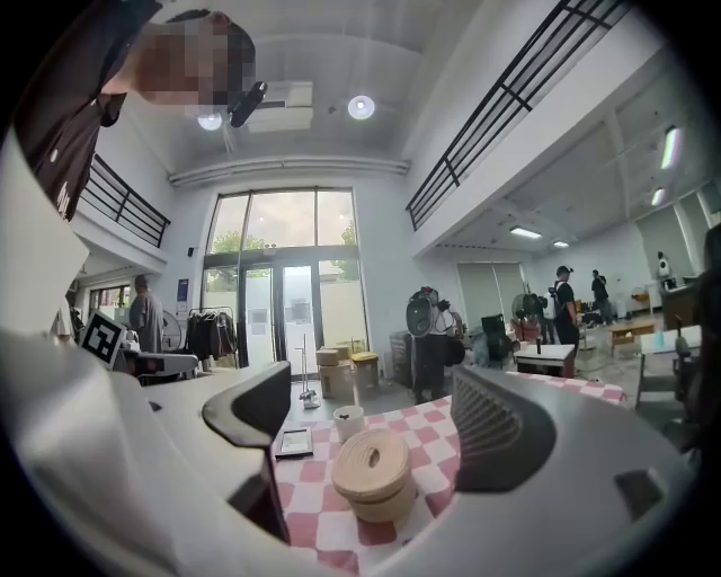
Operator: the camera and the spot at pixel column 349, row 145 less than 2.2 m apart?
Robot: no
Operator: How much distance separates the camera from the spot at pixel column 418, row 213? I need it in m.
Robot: about 3.60 m
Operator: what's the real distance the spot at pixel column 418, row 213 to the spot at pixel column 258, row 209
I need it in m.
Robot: about 3.81 m
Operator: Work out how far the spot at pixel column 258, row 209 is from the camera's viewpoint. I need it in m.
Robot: about 3.52 m
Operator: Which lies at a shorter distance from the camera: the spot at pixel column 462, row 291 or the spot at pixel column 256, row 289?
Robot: the spot at pixel column 256, row 289
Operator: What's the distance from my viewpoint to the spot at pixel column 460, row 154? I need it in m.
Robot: about 2.17 m
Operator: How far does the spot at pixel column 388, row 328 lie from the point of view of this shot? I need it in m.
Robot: about 3.25 m
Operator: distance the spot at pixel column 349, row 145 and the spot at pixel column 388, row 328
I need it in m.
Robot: about 4.71 m
